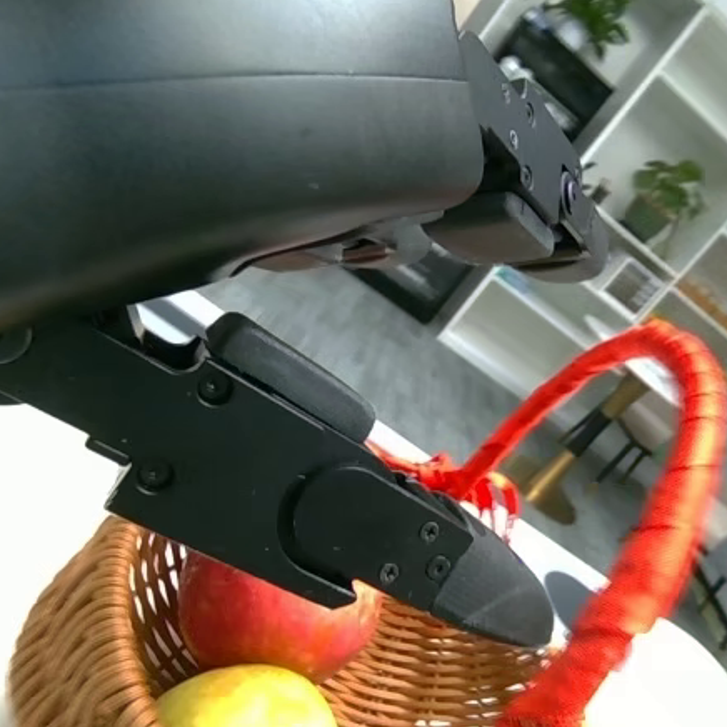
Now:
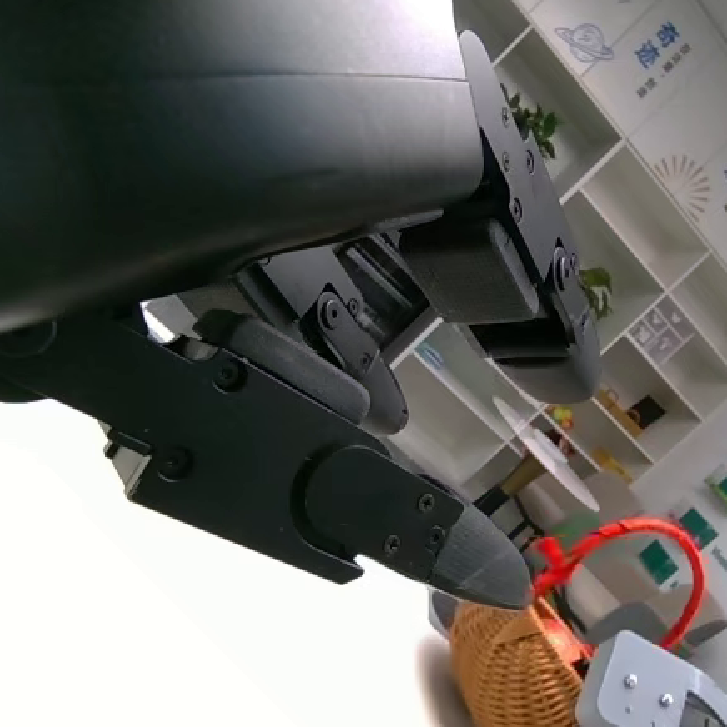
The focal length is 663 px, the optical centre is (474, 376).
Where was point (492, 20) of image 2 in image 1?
out of view
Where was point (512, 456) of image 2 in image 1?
[611, 376]
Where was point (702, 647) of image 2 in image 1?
out of view
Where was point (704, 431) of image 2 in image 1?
out of view
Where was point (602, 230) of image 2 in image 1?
[689, 117]
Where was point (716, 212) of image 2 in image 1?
out of view
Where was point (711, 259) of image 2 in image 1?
out of view
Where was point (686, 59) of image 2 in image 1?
out of view
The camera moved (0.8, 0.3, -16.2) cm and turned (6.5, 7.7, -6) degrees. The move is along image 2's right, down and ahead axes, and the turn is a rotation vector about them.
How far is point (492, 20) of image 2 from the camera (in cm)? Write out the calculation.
Same point in image 1: out of view, so can't triangulate
Estimated depth ≈ 341.8 cm
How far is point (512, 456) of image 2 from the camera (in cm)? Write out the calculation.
Same point in image 1: (611, 376)
Lens distortion: small
Corrected for the turn = (611, 376) rotated by (-6.5, -7.7, 6) degrees = (516, 460)
Disparity in x = 516 - 512 = 4 px, too small to triangulate
Estimated depth ≈ 394.4 cm
